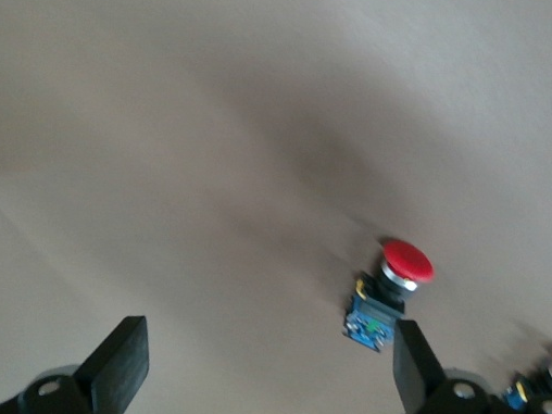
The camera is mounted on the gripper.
<question>In 3D, how far are the fingertips from the red button seen at (x=392, y=289) (m)? Answer in a sentence.</question>
<answer>The distance separating the red button seen at (x=392, y=289) from the fingertips is 0.156 m.</answer>
